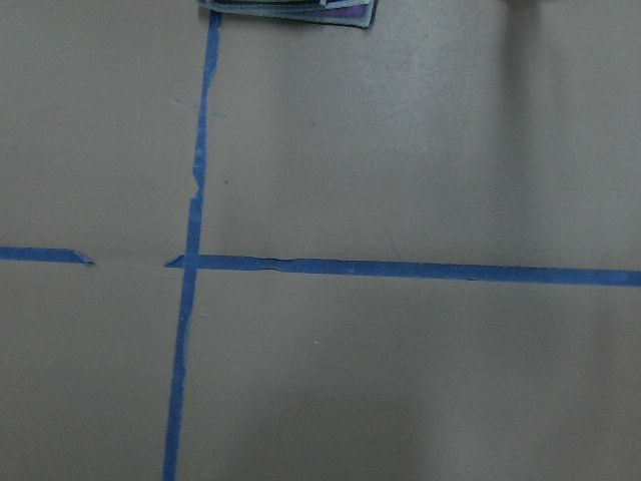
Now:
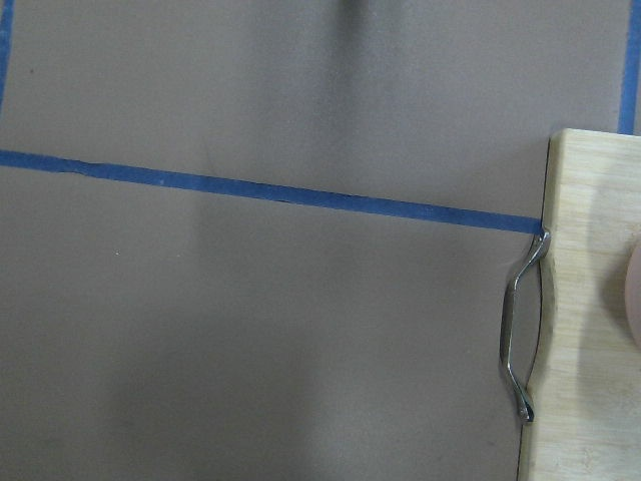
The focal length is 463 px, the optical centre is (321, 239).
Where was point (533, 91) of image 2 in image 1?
out of view
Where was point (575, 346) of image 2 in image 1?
out of view
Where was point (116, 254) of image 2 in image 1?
[315, 342]
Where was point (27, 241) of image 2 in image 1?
[233, 335]
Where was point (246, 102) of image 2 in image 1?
[423, 189]
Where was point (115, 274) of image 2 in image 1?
[316, 361]
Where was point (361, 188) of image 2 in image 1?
[546, 260]
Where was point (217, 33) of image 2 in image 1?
[388, 130]
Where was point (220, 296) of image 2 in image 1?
[418, 377]
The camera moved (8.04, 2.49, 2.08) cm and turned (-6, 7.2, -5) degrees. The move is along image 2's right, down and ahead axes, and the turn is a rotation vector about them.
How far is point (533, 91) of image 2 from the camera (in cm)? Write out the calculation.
Match in image 1: out of view, so can't triangulate
Depth by eye ≈ 29.5 cm
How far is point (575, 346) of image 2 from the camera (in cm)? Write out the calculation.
Match in image 1: out of view, so can't triangulate
Depth by eye ≈ 27.5 cm
